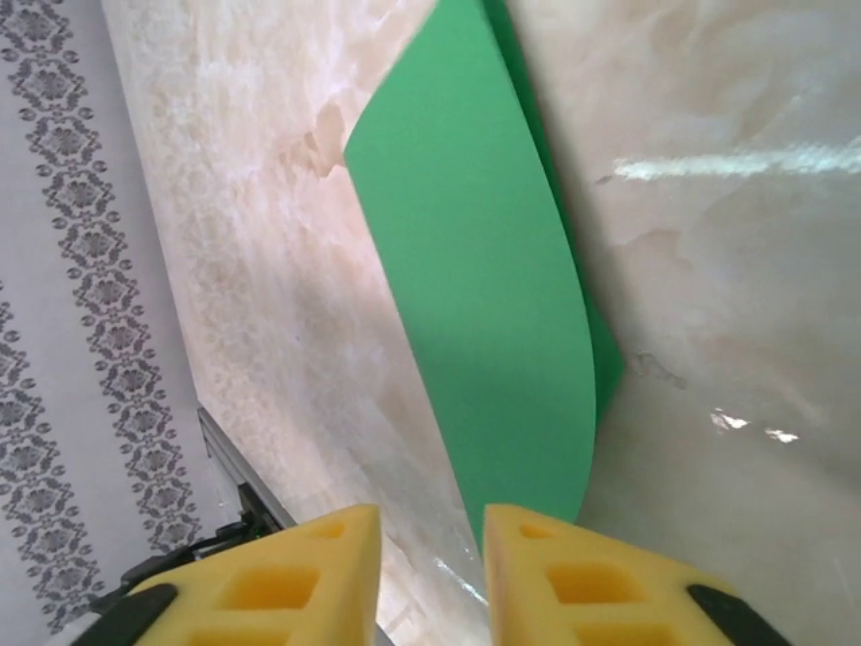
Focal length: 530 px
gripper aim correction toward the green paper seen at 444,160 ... Right by 0 cm; up by 5 cm.
